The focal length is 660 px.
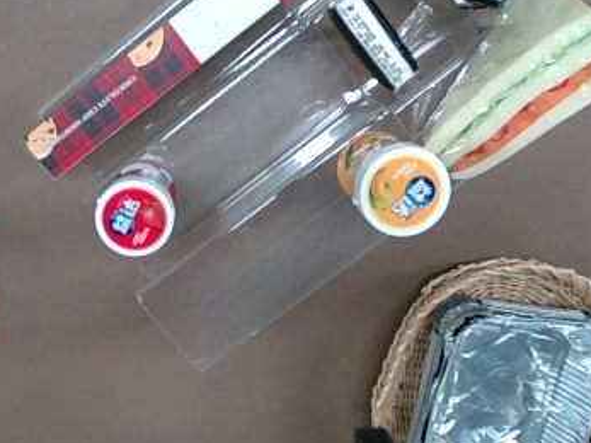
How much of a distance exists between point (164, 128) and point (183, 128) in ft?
0.057

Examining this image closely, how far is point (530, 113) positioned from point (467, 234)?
25.6cm

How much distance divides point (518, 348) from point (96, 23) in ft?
1.565

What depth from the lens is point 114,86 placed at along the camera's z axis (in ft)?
1.561

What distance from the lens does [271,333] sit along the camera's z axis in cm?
66.2

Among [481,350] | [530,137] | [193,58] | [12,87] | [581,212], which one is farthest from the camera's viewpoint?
[581,212]

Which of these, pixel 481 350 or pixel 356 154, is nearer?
pixel 356 154

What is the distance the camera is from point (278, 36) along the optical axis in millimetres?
582

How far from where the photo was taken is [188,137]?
601 mm

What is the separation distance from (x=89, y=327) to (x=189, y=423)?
0.146 m

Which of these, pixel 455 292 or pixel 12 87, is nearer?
pixel 12 87

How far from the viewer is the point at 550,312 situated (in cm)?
61.3

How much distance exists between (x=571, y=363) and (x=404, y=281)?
160mm

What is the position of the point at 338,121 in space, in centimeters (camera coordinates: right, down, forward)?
(3.7, -9.2, 61.1)

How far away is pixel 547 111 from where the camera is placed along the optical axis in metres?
0.415

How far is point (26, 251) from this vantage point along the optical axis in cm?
61.0

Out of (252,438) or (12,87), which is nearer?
(12,87)

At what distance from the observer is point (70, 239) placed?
612mm

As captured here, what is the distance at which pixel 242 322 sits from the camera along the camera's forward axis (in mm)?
499

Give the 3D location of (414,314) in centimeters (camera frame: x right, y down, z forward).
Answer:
(11.0, 8.7, 64.1)

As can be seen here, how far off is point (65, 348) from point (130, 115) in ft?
0.923

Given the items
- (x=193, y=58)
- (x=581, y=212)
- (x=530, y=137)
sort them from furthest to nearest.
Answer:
(x=581, y=212), (x=193, y=58), (x=530, y=137)

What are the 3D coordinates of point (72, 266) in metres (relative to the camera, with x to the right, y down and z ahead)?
(-0.217, 0.044, 0.619)
